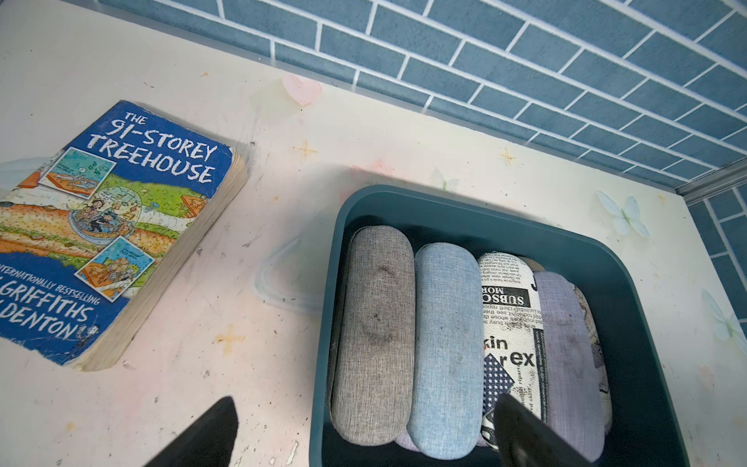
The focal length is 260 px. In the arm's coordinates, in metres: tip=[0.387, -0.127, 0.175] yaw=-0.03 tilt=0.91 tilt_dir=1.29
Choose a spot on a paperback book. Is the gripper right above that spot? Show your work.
Paperback book: pixel (113, 227)
Where the gripper would land: (323, 382)
Gap right in the image ≈ -0.170 m
Gap up in the image ≈ 0.108 m
Image right, in the arm's axes = (cos(yaw), sin(yaw)) = (cos(-0.03), sin(-0.03)) = (1.000, -0.030)
Image up, in the arm's axes = (-sin(yaw), cos(yaw)) = (0.030, 1.000)
Move = gap right × image right + gap up × image up = -0.170 × (1.000, -0.030) + 0.108 × (0.030, 1.000) = (-0.167, 0.113) m
Goal = tip + move = (0.387, -0.127) + (-0.167, 0.113) = (0.220, -0.014) m
Length of the move = √((-0.167)² + 0.113²) = 0.202 m
Lined up (within 0.02 m)? 0.202 ≥ 0.02, so no
